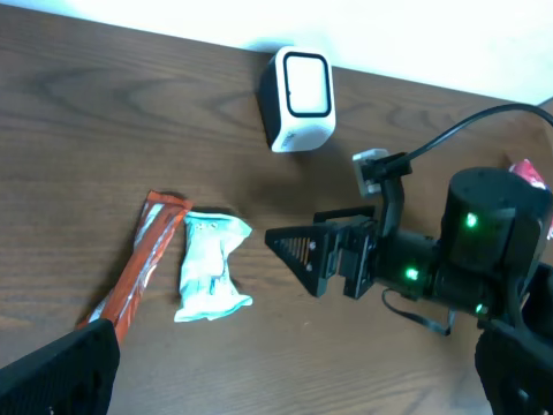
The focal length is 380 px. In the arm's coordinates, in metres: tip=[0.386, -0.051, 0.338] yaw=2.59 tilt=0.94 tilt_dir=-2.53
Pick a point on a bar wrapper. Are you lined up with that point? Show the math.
Bar wrapper: at (167, 208)
Spot straight below the gripper: (129, 350)
Error right in the image ≈ 0.012 m
Error up in the image ≈ 0.148 m
Image right, in the arm's axes = (cos(yaw), sin(yaw)) = (cos(2.59), sin(2.59)) = (-0.852, 0.524)
Image up, in the arm's axes = (-sin(yaw), cos(yaw)) = (-0.524, -0.852)
Move = error right * image right + error up * image up = 0.012 * (-0.852, 0.524) + 0.148 * (-0.524, -0.852) = (-0.088, -0.120) m
New position = tip + move = (0.386, -0.051) + (-0.088, -0.120) = (0.298, -0.171) m
Length of the move = sqrt((-0.088)^2 + (-0.120)^2) = 0.149 m
Lined up (within 0.02 m)? 0.149 >= 0.02, so no
